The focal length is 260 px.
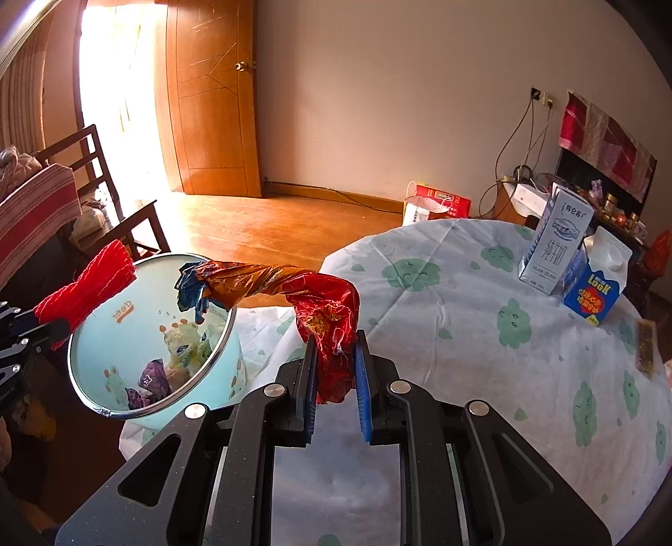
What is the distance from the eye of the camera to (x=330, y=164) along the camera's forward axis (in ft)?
5.269

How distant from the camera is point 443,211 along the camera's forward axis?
1.234 meters

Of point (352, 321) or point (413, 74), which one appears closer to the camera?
point (352, 321)

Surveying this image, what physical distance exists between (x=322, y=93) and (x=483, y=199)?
121.2cm

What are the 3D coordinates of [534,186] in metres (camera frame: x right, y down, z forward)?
(1.160, -0.513, 1.090)

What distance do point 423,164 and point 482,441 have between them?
1.643 m

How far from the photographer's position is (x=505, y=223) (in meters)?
0.357

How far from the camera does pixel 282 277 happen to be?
0.136m

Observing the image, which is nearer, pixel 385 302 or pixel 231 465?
pixel 231 465

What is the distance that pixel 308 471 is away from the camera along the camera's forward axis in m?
0.120

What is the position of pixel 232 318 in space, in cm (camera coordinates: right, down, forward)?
(-9.2, 4.0, 22.3)

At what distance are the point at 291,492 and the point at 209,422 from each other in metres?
0.092

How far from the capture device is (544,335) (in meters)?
0.202

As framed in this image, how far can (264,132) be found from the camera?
155.5 cm

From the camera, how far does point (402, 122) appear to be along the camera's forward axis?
129.9cm

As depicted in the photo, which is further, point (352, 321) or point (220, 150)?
point (220, 150)

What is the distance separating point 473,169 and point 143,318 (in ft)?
5.560
